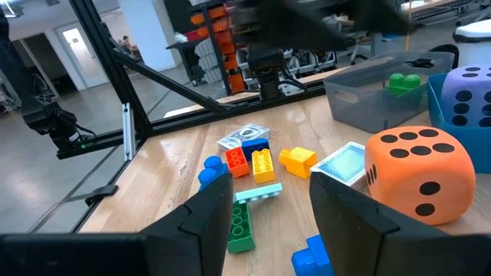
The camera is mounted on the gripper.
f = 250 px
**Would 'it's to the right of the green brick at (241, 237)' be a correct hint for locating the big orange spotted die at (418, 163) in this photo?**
Yes

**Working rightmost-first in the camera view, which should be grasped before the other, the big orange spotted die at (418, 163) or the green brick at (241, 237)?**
The big orange spotted die

